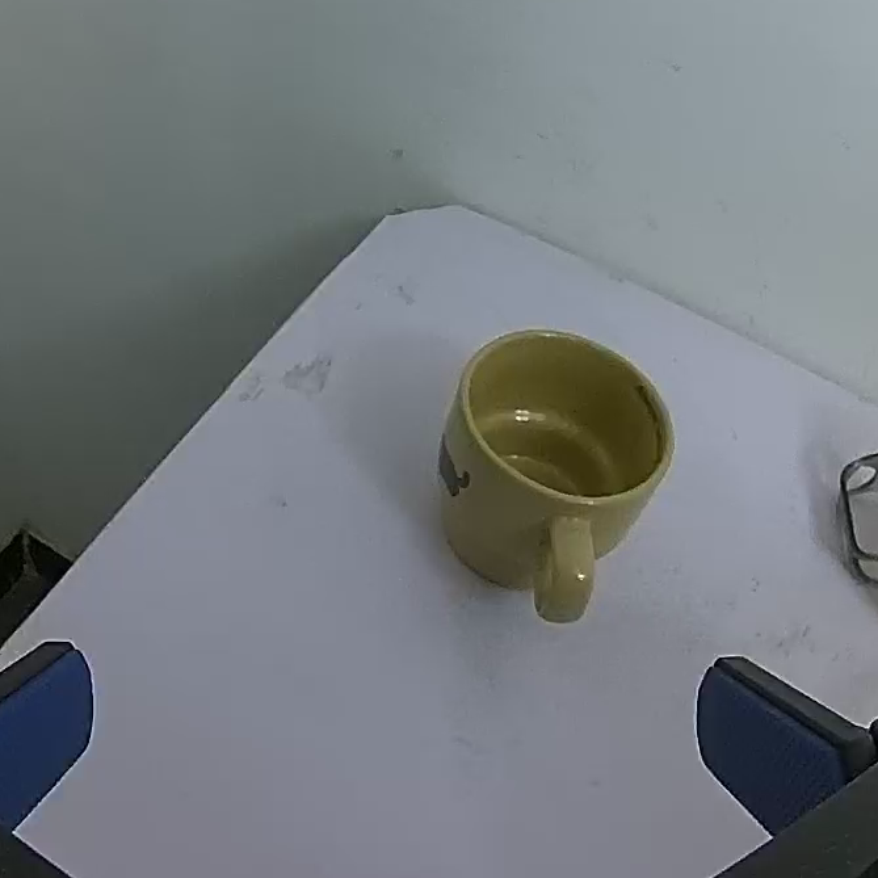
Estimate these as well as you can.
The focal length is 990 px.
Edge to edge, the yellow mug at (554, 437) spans 3 inches.
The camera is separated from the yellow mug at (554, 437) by 16 inches.
